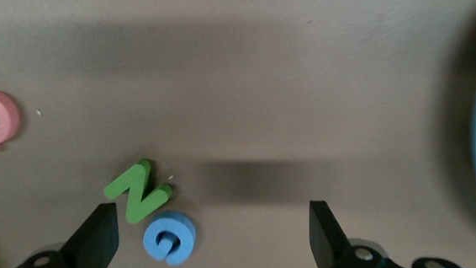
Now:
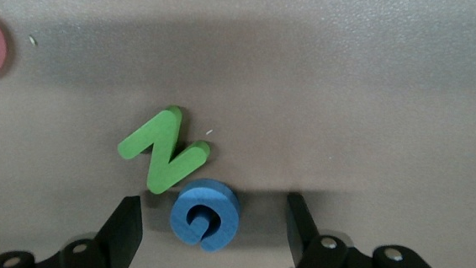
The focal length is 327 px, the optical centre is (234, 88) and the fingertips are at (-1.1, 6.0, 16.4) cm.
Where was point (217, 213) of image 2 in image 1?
[178, 236]
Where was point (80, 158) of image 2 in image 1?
[76, 197]
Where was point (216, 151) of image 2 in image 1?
[177, 190]
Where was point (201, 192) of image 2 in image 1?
[165, 221]
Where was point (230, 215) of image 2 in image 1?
[188, 237]
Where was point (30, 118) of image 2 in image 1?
[38, 168]
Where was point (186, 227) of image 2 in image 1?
[155, 246]
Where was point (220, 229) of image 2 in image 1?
[180, 248]
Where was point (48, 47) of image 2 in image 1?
[51, 116]
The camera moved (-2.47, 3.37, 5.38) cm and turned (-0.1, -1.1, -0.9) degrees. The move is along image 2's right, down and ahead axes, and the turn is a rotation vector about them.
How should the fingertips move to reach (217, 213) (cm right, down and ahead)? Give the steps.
In image 1: (178, 236)
Lens distortion: small
Without the rotation = (178, 236) rotated by (0.1, 1.1, 0.9) degrees = (182, 234)
Disparity in x = 182 - 217 = -35 px
Pixels from centre = 182 - 234 = -52 px
Depth = (focal length · move right - pixels from centre · move ahead) / disparity = (327 · (-2.47) - (-52) · 5.38) / (-35) = (-807.69 - (-279.76)) / (-35) = -527.93 / (-35) = 15.1 cm
Right of the camera = (x - centre x) · depth / focal length = (217 - 234) · 15.1 / 327 = -0.8 cm
Down from the camera = (y - centre y) · depth / focal length = (213 - 88) · 15.1 / 327 = 5.8 cm
From the fingertips = (right, down, depth) - fingertips = (-0.8, 5.8, 15.1) - (-1.1, 6.0, 16.4) = (0.3, -0.2, -1.3) cm
Would the fingertips close on that exact spot? yes
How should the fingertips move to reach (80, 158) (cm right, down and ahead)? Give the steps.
In image 1: (76, 197)
Lens distortion: small
Without the rotation = (76, 197) rotated by (0.1, 1.1, 0.9) degrees = (82, 193)
Disparity in y = 193 - 158 = 35 px
Pixels from centre = 193 - 88 = 105 px
Depth = (focal length · move down - pixels from centre · move ahead) / disparity = (327 · 3.37 - 105 · 5.38) / 35 = (1101.99 - 564.9) / 35 = 537.09 / 35 = 15.3 cm
Right of the camera = (x - centre x) · depth / focal length = (80 - 234) · 15.3 / 327 = -7.2 cm
Down from the camera = (y - centre y) · depth / focal length = (158 - 88) · 15.3 / 327 = 3.3 cm
From the fingertips = (right, down, depth) - fingertips = (-7.2, 3.3, 15.3) - (-1.1, 6.0, 16.4) = (-6.1, -2.7, -1.1) cm
Would the fingertips close on that exact spot? no
